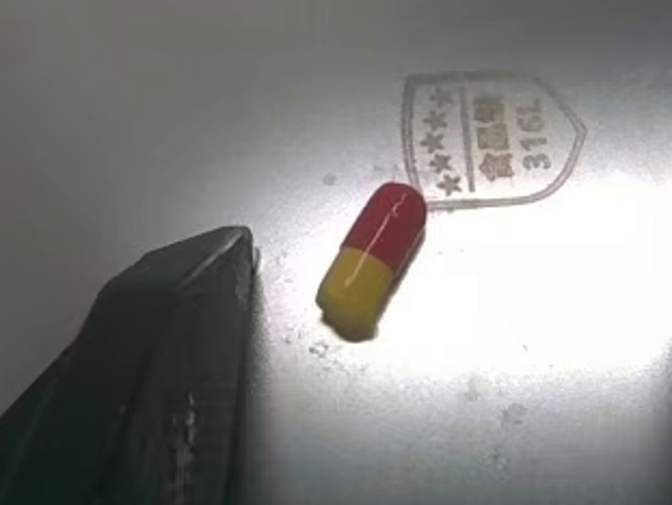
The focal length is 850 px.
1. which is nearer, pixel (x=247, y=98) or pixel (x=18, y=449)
Pixel (x=18, y=449).
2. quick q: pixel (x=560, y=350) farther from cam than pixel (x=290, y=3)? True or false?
False.
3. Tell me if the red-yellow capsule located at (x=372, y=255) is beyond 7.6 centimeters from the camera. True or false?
True.
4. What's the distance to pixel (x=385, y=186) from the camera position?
About 10.7 centimeters.
